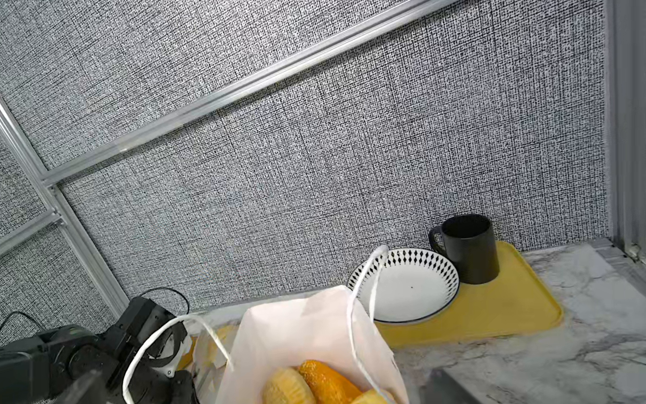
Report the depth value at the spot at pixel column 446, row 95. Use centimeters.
approximately 65.3 cm
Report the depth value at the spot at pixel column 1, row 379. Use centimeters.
approximately 26.5 cm
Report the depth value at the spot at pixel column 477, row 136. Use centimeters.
approximately 68.1 cm
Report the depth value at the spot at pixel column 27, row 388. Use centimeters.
approximately 28.1 cm
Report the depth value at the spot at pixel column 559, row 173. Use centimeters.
approximately 69.9 cm
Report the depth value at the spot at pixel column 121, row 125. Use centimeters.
approximately 70.8 cm
